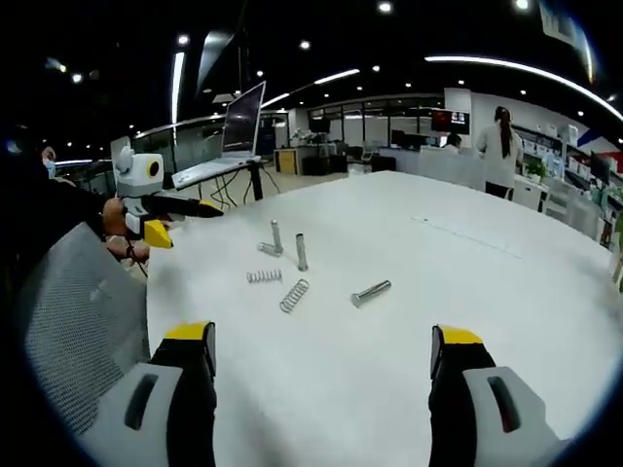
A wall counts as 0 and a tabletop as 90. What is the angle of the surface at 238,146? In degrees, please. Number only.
11

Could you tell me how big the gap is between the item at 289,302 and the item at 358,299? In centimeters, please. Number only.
6.4

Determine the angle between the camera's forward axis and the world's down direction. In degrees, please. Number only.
65

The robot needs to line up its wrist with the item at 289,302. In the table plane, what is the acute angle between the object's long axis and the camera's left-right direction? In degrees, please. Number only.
61

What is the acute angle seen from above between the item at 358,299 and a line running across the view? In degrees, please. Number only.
20

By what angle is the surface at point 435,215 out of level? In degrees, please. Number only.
0

